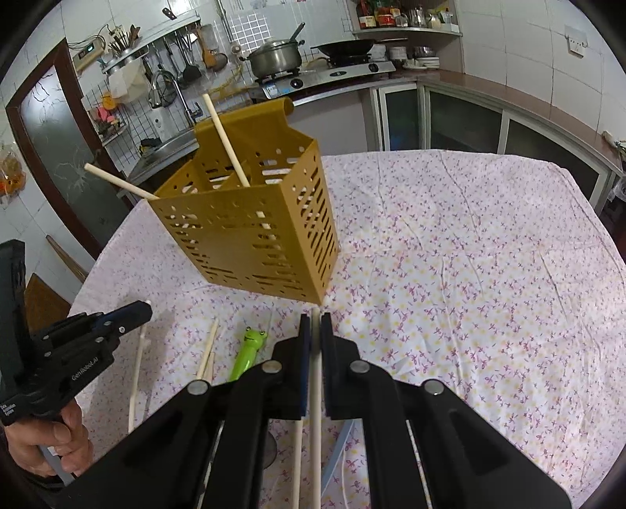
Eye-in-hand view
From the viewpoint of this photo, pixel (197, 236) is 20.8 cm away.
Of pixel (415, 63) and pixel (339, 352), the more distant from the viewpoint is pixel (415, 63).
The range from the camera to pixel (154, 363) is 21.7 cm.
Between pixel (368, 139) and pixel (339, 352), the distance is 131.5 cm.
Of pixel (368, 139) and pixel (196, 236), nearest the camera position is pixel (196, 236).
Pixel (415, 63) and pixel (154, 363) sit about 190.6 cm from each other.
